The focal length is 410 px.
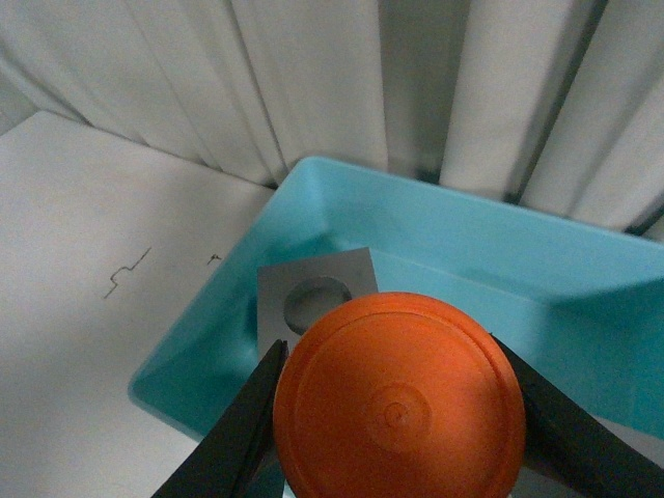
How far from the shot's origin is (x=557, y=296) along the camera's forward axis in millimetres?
348

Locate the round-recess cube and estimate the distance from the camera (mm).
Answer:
[312, 296], 304 mm

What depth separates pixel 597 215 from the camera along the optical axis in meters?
0.285

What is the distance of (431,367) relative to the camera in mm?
76

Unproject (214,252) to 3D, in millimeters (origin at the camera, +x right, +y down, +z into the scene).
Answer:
(-124, -1, 435)

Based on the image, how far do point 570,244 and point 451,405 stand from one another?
27.4 cm

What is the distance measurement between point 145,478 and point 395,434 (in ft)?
1.051

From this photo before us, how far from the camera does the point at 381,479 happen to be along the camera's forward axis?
0.070 meters

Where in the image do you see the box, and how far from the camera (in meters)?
[209,343], 0.301 meters

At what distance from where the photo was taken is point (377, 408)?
0.243 ft

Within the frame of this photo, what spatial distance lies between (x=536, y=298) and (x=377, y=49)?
9.75 inches

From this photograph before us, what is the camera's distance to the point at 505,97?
0.247 m

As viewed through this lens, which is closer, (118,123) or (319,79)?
(319,79)

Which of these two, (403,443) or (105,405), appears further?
(105,405)

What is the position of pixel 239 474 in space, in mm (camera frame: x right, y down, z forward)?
(-14, 33, 61)

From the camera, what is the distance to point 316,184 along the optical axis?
0.380 meters

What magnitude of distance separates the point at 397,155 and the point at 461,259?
109 millimetres

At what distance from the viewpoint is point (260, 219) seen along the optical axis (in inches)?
12.93

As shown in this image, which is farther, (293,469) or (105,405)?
(105,405)
